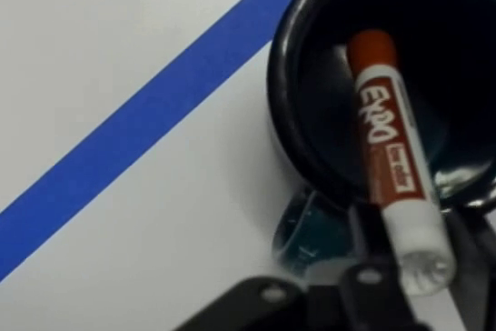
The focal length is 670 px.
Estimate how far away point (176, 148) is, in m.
0.320
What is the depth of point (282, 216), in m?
0.300
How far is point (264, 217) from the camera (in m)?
0.324
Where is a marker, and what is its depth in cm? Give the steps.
Position in the image: (401, 189)
Opposite edges: (367, 170), (423, 154)
Span in pixels = √((423 - 367)² + (170 - 154)²) = 58 px
Physical span ≈ 1.7 cm
Depth = focal length × physical span / span in pixels = 670 × 1.7 / 58 = 19.6 cm
